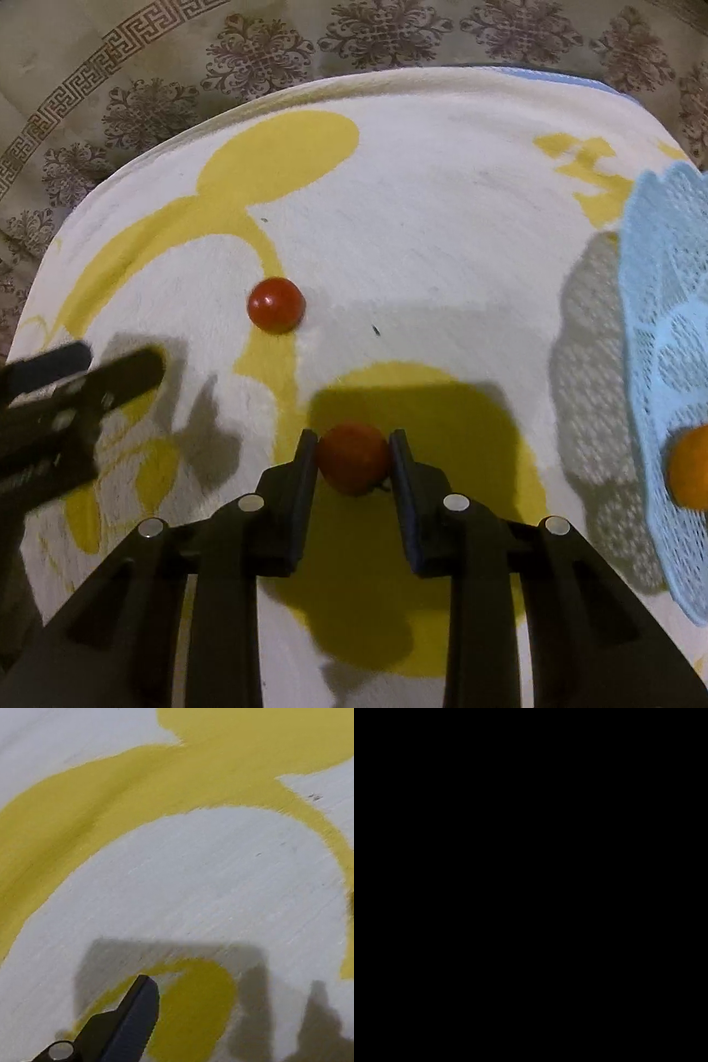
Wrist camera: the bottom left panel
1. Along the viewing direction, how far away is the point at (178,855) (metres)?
0.188 metres
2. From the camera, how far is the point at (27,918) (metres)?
0.188 metres
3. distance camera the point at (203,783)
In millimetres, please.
202 millimetres
